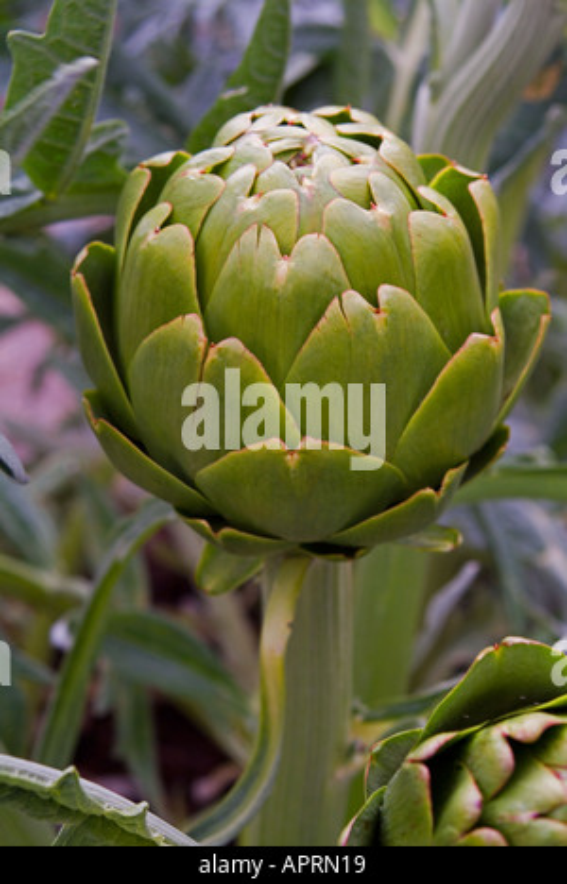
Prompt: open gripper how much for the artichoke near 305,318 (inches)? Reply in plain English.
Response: Somewhere near 3.8 inches.

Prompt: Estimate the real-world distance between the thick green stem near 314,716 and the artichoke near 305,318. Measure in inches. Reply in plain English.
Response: Around 4.7 inches.

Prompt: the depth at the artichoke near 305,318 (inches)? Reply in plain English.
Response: That's 14.1 inches.

